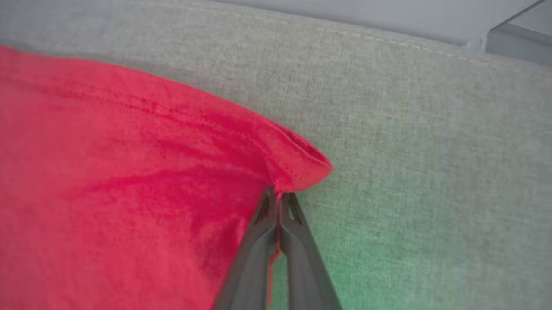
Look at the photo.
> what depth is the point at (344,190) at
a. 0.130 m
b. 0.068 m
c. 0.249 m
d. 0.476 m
a. 0.130 m
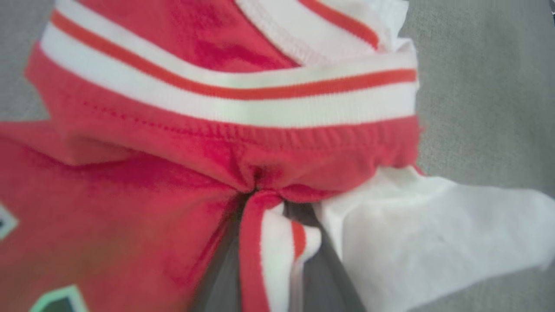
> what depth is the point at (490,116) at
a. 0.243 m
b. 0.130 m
b. 0.130 m
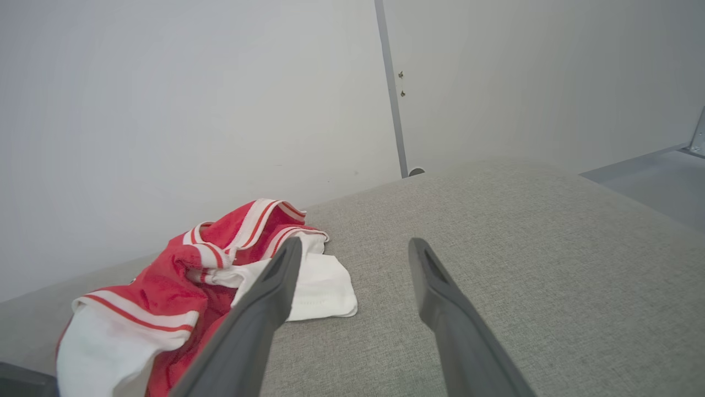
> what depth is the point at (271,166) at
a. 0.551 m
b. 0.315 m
a. 0.551 m
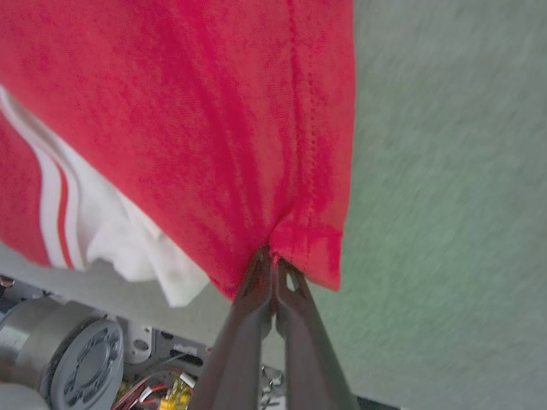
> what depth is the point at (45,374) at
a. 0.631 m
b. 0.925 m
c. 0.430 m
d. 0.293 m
d. 0.293 m
